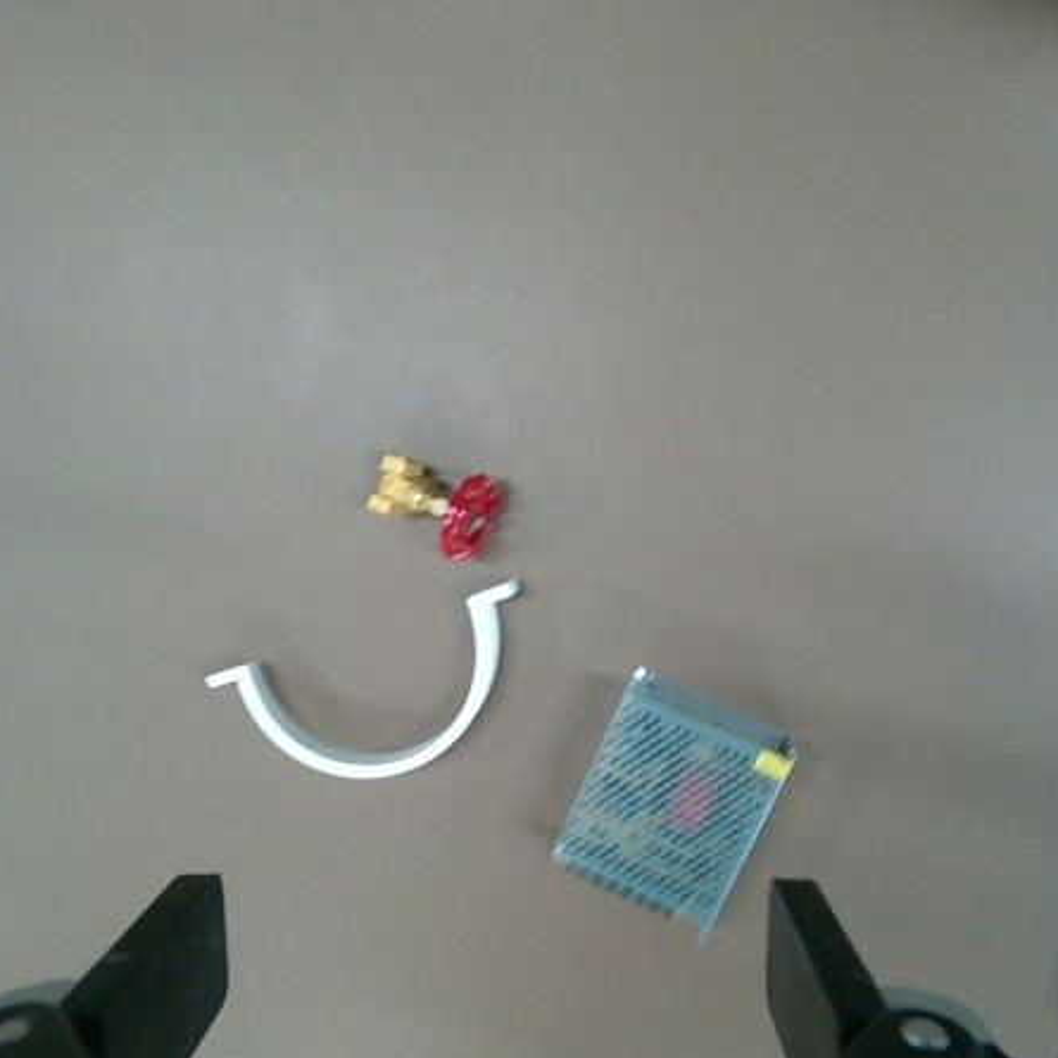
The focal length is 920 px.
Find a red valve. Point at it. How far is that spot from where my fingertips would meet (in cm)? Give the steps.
Where the fingertips would meet: at (496, 929), depth ≈ 16.4 cm
Red valve: at (476, 505), depth ≈ 51.4 cm
Forward = object depth − fingertip depth = 51.4 − 16.4 = 35.0 cm
Right of the fingertips ≈ -3.3 cm
Down from the fingertips ≈ -10.4 cm
Distance = √(forward² + right² + down²) = √(35.0² + (-3.3)² + (-10.4)²) = 36.7 cm
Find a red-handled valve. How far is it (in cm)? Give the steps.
Location: (407, 493)
Edge pixels: (381, 473), (494, 529)
Size in the image = √((494 − 381)² + (529 − 473)²) = 126 px
Real size ≈ 7.3 cm
Depth = focal length × real size / size in the image = 920 × 7.3 / 126 = 53.3 cm
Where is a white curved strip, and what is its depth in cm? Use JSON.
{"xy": [326, 759], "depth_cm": 56.7}
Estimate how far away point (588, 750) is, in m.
0.57
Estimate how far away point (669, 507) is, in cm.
54.1
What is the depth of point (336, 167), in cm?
53.6
